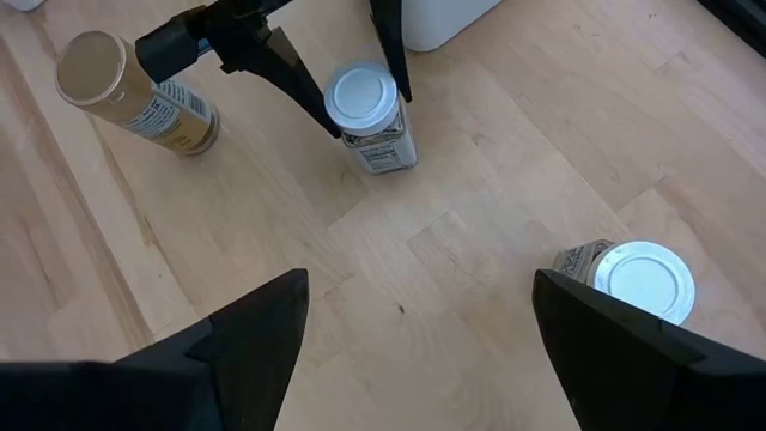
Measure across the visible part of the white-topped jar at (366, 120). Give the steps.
True size ~ 3.8 cm
Endpoints: (341, 129), (402, 108)
Apparent size = sqrt((402 - 341)**2 + (129 - 108)**2) = 65 px
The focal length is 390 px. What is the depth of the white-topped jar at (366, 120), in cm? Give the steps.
Distance = focal length * true size / apparent size = 390 * 3.8 / 65 = 22.8 cm
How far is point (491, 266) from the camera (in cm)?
29.9
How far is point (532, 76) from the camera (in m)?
0.32
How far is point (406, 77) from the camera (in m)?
0.23
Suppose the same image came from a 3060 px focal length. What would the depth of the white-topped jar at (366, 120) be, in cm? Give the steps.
Distance = focal length * true size / apparent size = 3060 * 3.8 / 65 = 178.9 cm
